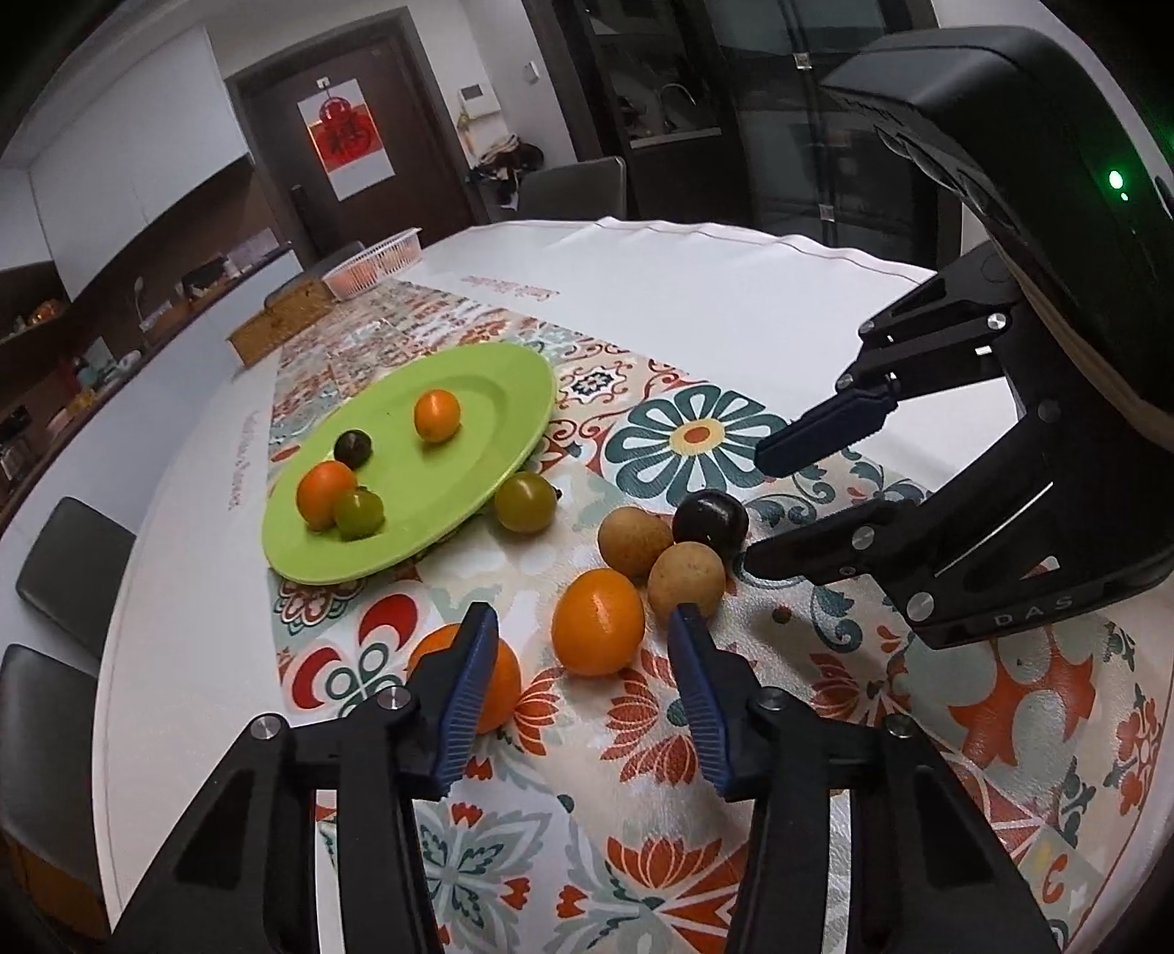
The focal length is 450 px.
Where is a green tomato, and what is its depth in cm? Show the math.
Position in the image: (523, 501)
Opposite edges: (505, 529), (545, 479)
Size in the image = √((545 − 505)² + (529 − 479)²) = 64 px
Actual size ≈ 2.8 cm
Depth = focal length × actual size ÷ size in the image = 450 × 2.8 ÷ 64 = 19.7 cm
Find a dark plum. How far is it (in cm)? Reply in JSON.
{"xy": [710, 518], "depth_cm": 16.0}
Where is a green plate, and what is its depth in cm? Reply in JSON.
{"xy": [478, 470], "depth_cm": 23.5}
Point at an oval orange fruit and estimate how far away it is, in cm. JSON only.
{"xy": [599, 621], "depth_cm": 14.0}
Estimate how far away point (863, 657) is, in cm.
12.5
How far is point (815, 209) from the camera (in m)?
1.046
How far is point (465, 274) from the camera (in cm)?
62.7
